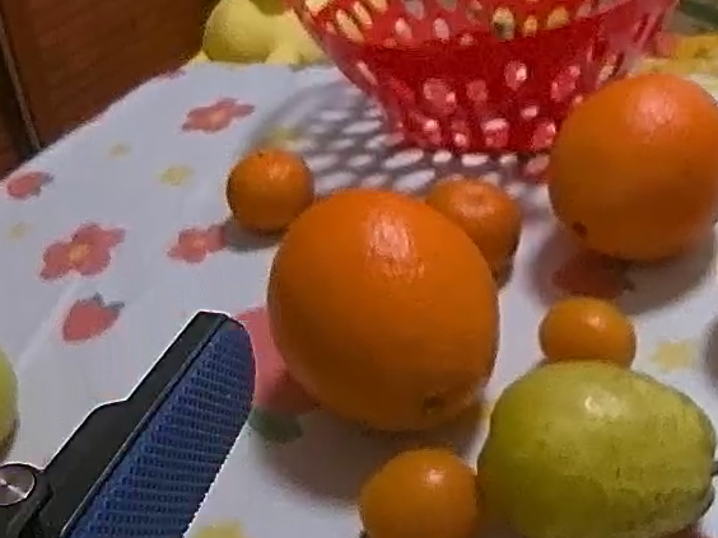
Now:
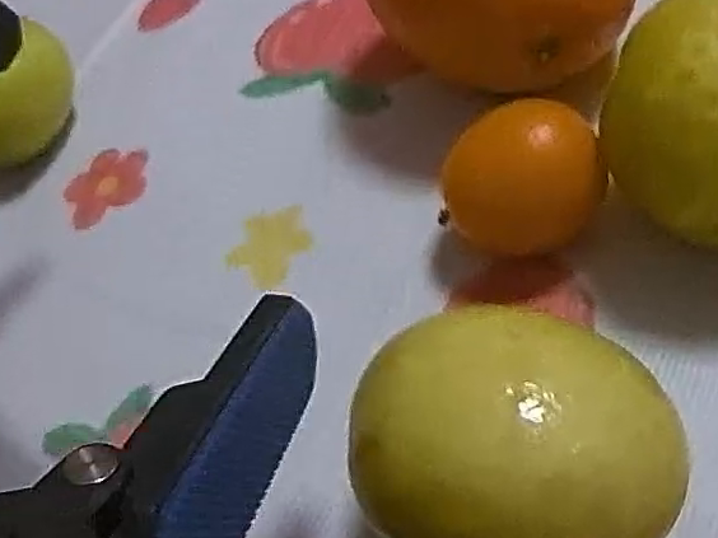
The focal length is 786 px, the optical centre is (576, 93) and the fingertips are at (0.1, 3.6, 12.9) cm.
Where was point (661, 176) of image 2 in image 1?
[526, 510]
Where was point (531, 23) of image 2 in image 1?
[420, 388]
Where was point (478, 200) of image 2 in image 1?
[390, 525]
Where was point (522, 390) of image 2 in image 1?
out of view
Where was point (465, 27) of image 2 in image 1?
[369, 391]
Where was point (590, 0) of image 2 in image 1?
[464, 367]
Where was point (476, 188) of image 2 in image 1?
[388, 517]
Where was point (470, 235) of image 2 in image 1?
out of view
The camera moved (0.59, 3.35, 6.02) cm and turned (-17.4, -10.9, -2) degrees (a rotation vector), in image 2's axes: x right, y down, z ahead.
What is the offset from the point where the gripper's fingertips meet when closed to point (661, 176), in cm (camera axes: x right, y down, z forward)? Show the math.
Same point in image 1: (526, 510)
Lens distortion: too large to triangulate
Depth by eye ≈ 14.9 cm
Right of the camera = (x - centre x) × depth / focal length = (661 - 576) × 14.9 / 786 = 1.6 cm
Down from the camera = (y - centre y) × depth / focal length = (176 - 93) × 14.9 / 786 = 1.6 cm
From the fingertips = (right, down, depth) - fingertips = (1.6, 1.6, 14.9) - (0.1, 3.6, 12.9) = (1.5, -2.0, 2.0) cm
Would the fingertips close on that exact spot? no
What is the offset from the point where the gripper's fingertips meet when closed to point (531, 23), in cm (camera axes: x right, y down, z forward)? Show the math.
Same point in image 1: (420, 388)
Lens distortion: too large to triangulate
Depth by eye ≈ 18.5 cm
Right of the camera = (x - centre x) × depth / focal length = (531 - 576) × 18.5 / 786 = -1.1 cm
Down from the camera = (y - centre y) × depth / focal length = (23 - 93) × 18.5 / 786 = -1.6 cm
From the fingertips = (right, down, depth) - fingertips = (-1.1, -1.6, 18.5) - (0.1, 3.6, 12.9) = (-1.2, -5.2, 5.6) cm
Would the fingertips close on that exact spot? no
